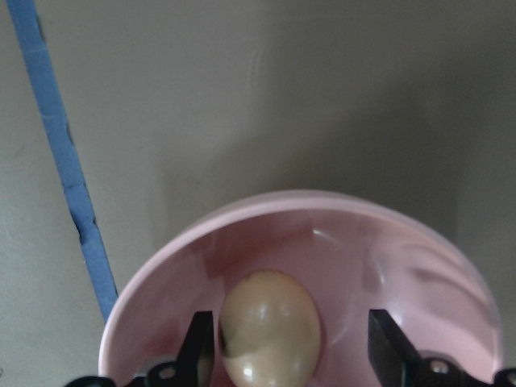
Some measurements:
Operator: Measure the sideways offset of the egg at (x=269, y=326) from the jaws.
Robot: Left 0.4 inches.
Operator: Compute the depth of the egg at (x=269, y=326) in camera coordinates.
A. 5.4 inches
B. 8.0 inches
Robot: A
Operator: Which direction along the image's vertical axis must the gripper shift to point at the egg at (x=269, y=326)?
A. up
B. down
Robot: A
